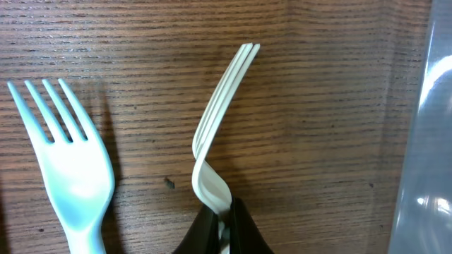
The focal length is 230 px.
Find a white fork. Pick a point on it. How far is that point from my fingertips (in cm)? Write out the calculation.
Where the fingertips would meet: at (224, 208), depth ≈ 9.5 cm
White fork: at (74, 161), depth ≈ 8.7 cm
Ahead = object depth - fingertip depth = 8.7 - 9.5 = -0.8 cm
Right of the fingertips ≈ -5.8 cm
Down from the fingertips ≈ -2.1 cm
Distance = √(ahead² + right² + down²) = √((-0.8)² + (-5.8)² + (-2.1)²) = 6.2 cm
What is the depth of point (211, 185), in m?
0.092
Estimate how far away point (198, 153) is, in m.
0.092
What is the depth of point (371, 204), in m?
0.108
